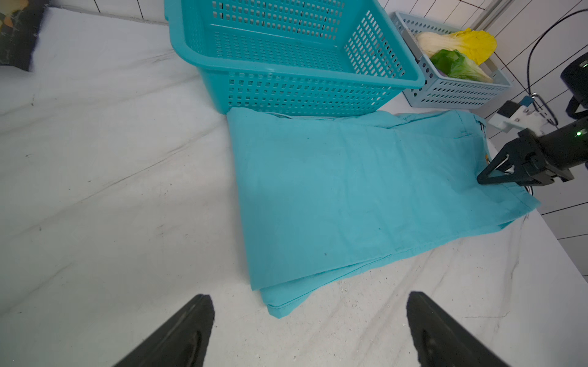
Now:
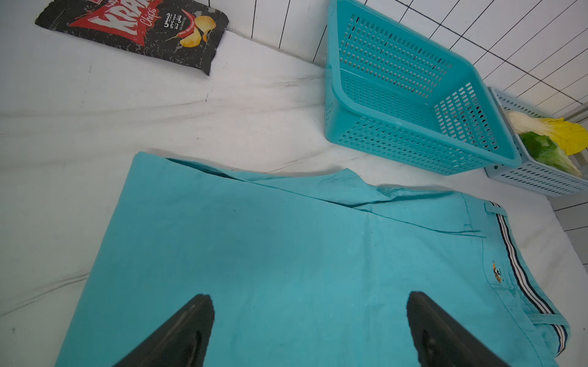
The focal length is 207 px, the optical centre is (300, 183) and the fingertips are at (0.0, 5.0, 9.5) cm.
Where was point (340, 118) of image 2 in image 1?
[212, 81]
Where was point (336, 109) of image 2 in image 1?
[201, 71]
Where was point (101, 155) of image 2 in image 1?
out of view
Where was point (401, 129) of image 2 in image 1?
[284, 76]
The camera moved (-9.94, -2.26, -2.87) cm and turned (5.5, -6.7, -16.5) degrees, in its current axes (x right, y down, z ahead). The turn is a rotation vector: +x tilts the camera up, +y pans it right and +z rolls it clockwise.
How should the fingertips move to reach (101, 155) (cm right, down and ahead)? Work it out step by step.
In image 1: out of view, so can't triangulate
Estimated depth ≈ 22.2 cm
Right of the camera ≈ -21.5 cm
Down from the camera ≈ -2.8 cm
From the fingertips = (right, down, depth) - fingertips = (-21.5, -2.8, 22.2) - (0.0, 5.0, 9.5) = (-21.5, -7.8, 12.7) cm
Would the fingertips close on that exact spot? no
